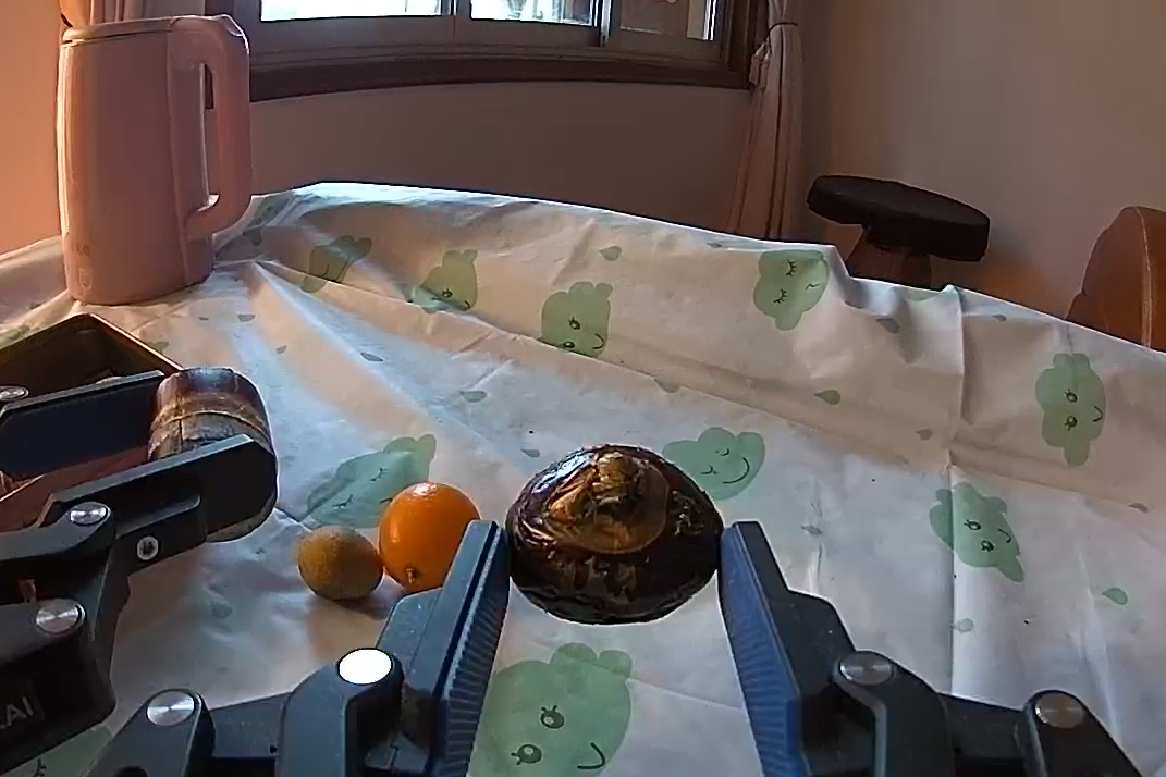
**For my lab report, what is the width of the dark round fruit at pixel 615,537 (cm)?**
3.9 centimetres

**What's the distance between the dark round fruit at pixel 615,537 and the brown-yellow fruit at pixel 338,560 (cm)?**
12.5 centimetres

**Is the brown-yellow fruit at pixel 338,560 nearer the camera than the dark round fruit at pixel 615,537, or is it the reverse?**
The dark round fruit

